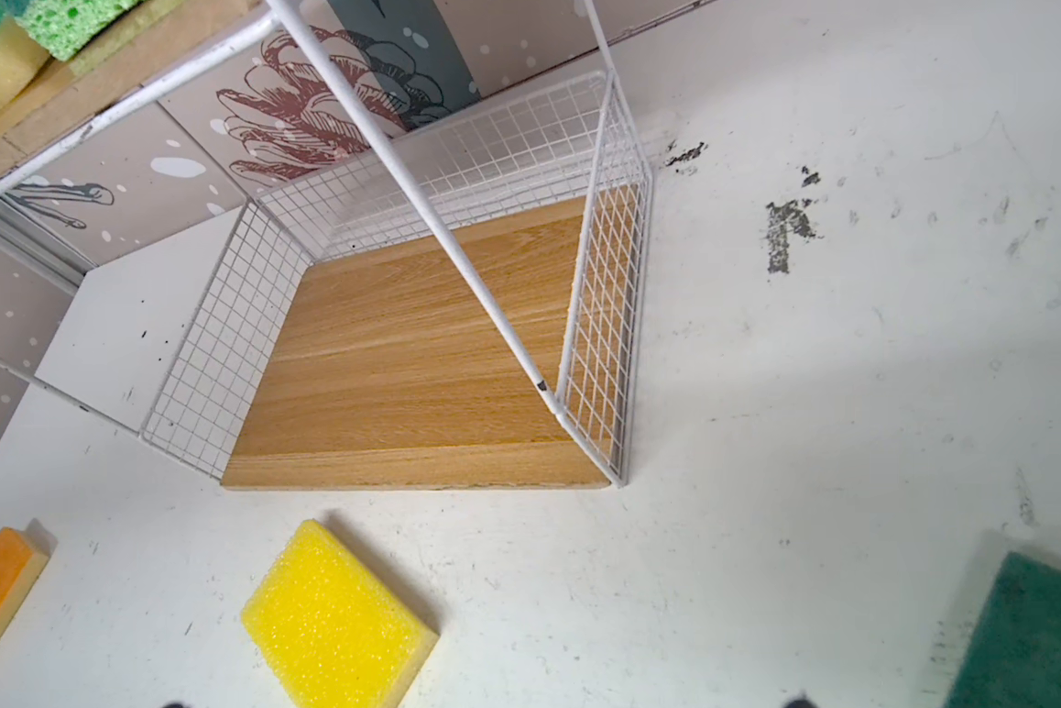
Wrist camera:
**Question:** Would the yellow sponge at (344, 646) appear on the left or right if this photo were shown unmirrored?
**Answer:** Left.

**Question:** Suppose the lens faces south horizontally: is the yellow sponge at (344, 646) more to the west or east of the image centre?
**Answer:** East.

